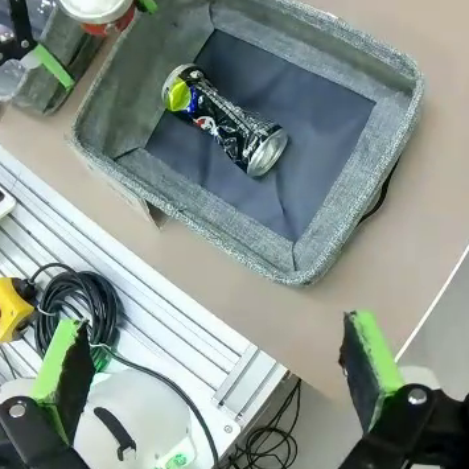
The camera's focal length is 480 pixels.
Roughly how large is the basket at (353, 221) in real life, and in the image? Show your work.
Physical size ≈ 22.6 cm
Opposite edges: (186, 225), (312, 10)
Apparent size = sqrt((312 - 186)^2 + (225 - 10)^2) = 249 px
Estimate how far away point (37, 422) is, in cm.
9.0
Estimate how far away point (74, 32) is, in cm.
52.4
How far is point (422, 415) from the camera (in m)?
0.088
